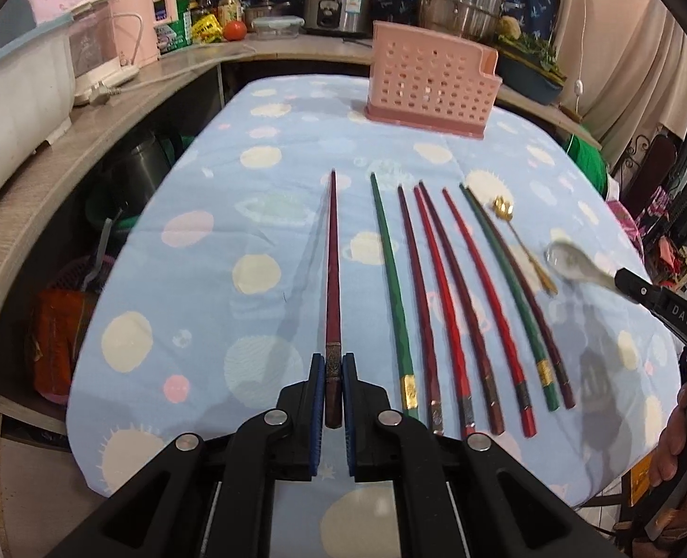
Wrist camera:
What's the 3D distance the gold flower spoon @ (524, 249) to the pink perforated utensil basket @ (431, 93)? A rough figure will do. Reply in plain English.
About 24 centimeters, straight-line.
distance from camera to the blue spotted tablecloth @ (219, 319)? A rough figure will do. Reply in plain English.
Looks like 18 centimeters.
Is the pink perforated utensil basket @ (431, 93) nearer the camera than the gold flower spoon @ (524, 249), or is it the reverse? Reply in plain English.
The gold flower spoon, it seems.
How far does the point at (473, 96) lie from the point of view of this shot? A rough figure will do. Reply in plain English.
Estimated at 32 centimeters.
